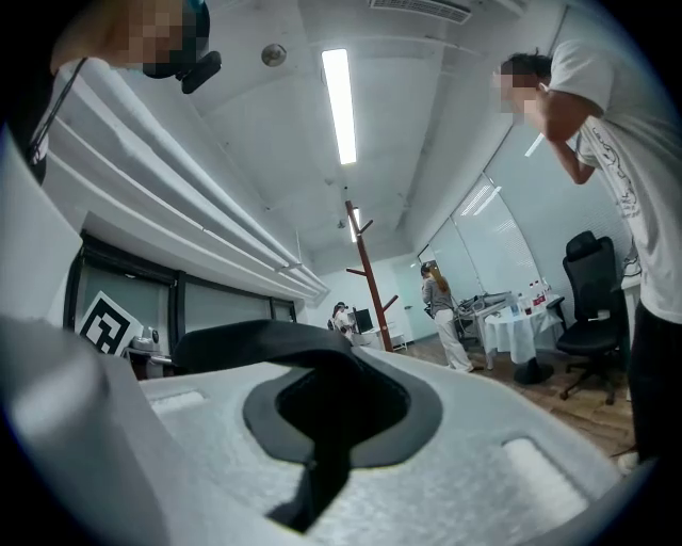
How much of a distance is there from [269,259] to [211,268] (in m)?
0.71

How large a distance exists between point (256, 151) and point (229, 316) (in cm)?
221.7

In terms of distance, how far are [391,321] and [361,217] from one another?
2958 mm

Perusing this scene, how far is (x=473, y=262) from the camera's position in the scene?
7.773ft

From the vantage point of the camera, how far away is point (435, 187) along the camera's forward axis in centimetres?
284.7

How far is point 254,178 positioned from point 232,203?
150.0 centimetres

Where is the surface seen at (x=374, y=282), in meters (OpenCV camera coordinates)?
(0.137, 0.055, 0.721)

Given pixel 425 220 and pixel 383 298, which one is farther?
pixel 383 298

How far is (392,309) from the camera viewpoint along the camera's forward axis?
4380 mm

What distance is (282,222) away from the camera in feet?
10.76

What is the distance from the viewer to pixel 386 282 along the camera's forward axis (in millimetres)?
4645

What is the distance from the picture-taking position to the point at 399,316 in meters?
4.30

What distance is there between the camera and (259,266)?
6.785ft

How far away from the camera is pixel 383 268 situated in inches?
188.66

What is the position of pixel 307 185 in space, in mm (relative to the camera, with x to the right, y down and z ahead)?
(-641, -1479, 2577)

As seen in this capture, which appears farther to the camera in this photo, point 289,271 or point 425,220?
point 425,220

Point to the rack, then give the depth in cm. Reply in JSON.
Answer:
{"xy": [367, 271], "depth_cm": 73.2}
